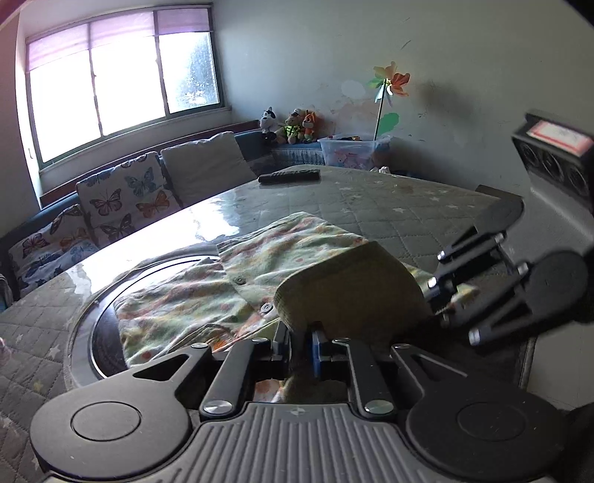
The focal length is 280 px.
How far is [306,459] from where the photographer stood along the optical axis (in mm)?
44

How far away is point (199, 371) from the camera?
7.6 centimetres

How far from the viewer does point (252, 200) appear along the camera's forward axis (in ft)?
1.962

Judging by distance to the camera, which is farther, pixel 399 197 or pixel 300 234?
pixel 399 197

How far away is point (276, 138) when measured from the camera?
215.9cm

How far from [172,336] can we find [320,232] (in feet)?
0.813

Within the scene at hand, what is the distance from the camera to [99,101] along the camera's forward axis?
1.741 m

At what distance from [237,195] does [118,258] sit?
1.049 feet

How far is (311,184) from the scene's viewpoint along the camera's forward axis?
2.153 feet

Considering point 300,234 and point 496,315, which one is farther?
point 300,234

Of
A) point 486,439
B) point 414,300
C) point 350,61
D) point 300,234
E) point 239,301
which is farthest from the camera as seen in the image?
point 350,61

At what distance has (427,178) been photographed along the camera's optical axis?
1599mm

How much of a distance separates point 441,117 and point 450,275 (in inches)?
63.74

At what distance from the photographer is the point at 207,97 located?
2531 mm

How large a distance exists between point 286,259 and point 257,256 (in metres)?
0.042

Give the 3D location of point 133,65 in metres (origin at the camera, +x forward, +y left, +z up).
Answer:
(1.824, 1.620, 1.913)

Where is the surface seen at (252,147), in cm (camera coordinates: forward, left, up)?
(211.0, 38.1, 93.3)

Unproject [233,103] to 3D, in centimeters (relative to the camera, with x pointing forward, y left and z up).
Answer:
(256.8, 70.8, 169.7)

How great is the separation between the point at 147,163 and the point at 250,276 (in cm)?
165.4

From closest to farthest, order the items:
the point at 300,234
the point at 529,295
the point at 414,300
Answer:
the point at 529,295, the point at 414,300, the point at 300,234

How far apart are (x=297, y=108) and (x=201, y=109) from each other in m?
1.164

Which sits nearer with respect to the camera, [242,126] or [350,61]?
[350,61]

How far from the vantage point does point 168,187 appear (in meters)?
1.665
